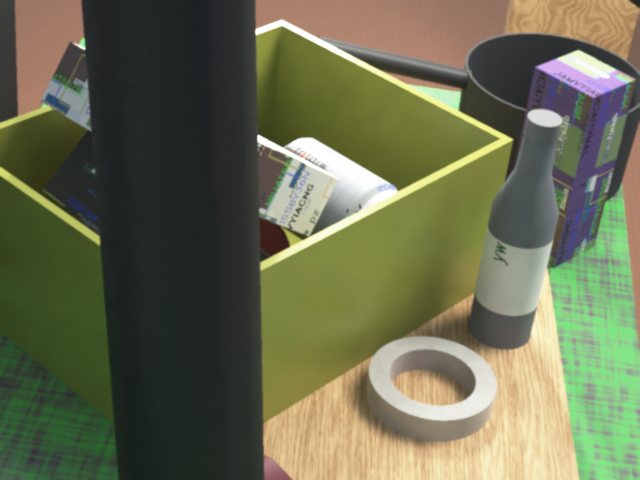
### What is the depth value of pixel 496,410?
1.23 m

### Report the depth value at the bottle near 518,241.
1.23 m

### Check whether the distance from the camera to the box near 581,142 exceeds 2 m. True or false?
false

